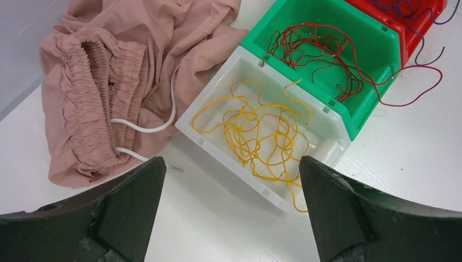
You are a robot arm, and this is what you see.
Forward gap along the gripper's pointing direction between gripper tips and the white bin at x=210, y=87, in centimeters? Number only. -> 12.9
How far should you strafe to line up with the white bin at x=210, y=87, in centimeters? -> 2.5 to the left
How far must the fingertips go to be at the green bin at x=375, y=60, in centimeters? Number only. -> 26.8
side-to-side offset of the crumpled pink garment at x=109, y=71 from fingertips
(Unit: centimeters) -> 15.5 to the left
Robot self-check: advance 38 cm in gripper direction; still short of the crumpled pink garment at x=109, y=71? -> No.
